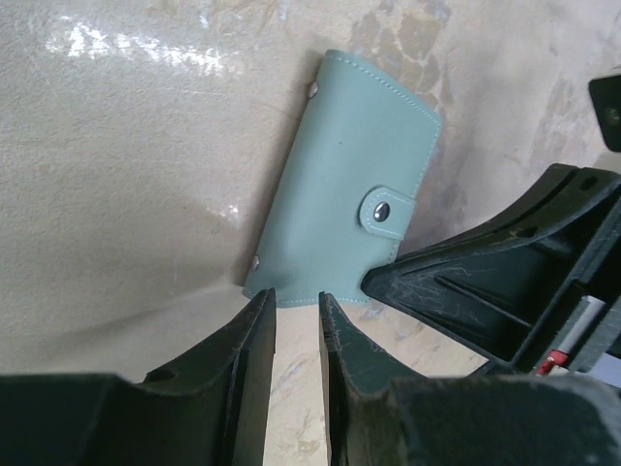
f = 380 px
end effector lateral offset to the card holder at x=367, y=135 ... right by 30 mm
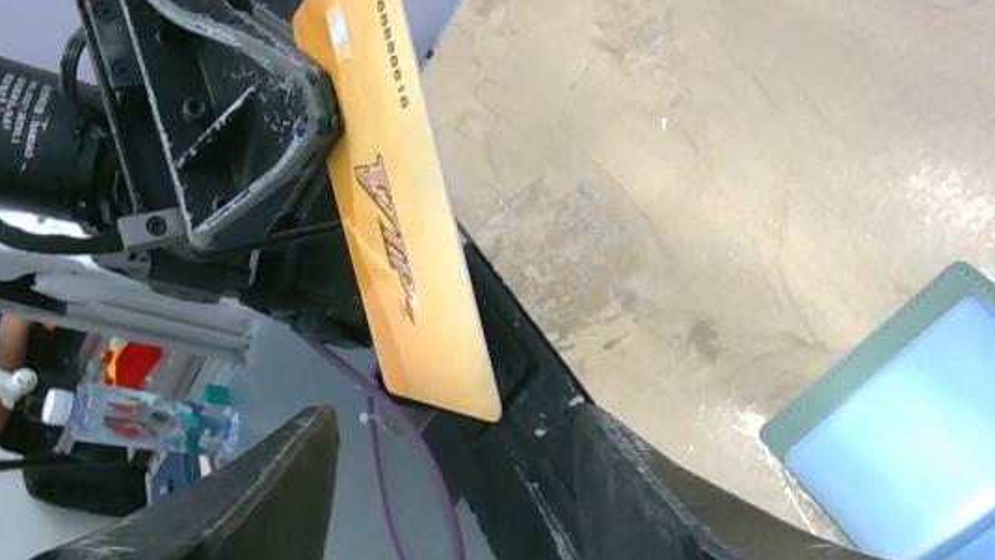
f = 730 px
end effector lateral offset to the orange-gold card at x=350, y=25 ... left by 18 mm
